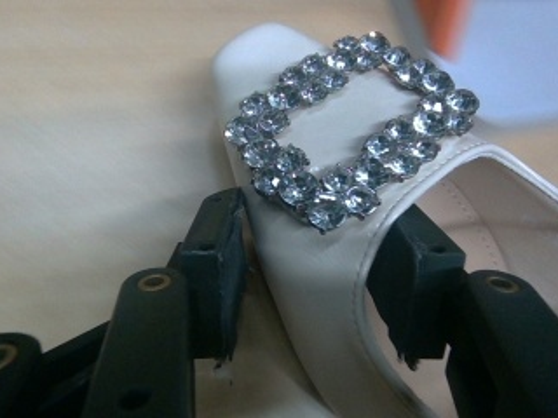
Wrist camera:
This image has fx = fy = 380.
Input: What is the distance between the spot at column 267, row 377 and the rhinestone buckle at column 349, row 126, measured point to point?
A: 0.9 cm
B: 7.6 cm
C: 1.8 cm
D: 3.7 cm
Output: B
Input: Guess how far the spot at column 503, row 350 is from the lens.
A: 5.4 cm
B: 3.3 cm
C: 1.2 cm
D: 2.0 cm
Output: A
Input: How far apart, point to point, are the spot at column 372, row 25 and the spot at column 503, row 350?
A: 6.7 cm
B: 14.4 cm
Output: B
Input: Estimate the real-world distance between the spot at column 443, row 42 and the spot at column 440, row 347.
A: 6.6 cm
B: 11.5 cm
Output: B
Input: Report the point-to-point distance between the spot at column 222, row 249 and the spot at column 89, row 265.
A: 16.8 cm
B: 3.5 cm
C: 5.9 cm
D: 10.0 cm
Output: C
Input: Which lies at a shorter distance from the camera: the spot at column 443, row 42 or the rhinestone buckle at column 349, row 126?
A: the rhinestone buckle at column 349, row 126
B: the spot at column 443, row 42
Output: A
